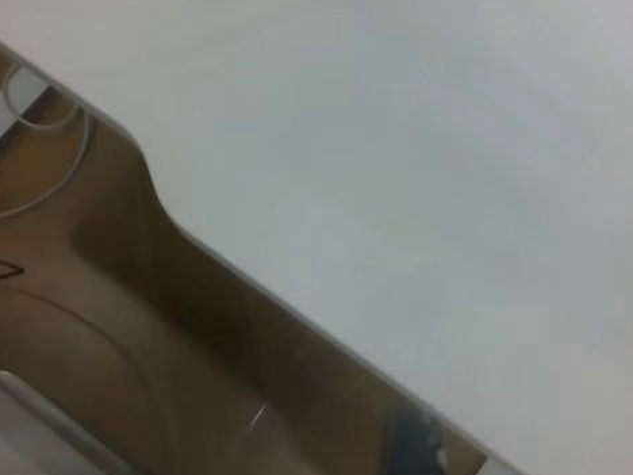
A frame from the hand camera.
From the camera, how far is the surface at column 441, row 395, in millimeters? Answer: Roughly 361 mm.
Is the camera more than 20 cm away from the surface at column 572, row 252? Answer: Yes.
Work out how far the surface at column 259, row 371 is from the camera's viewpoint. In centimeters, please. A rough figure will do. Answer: Roughly 127 cm.
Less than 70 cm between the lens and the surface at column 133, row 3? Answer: Yes.
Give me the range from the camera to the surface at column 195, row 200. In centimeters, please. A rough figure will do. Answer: Roughly 40 cm.
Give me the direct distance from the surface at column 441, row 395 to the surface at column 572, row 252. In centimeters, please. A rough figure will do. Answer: Roughly 9 cm.
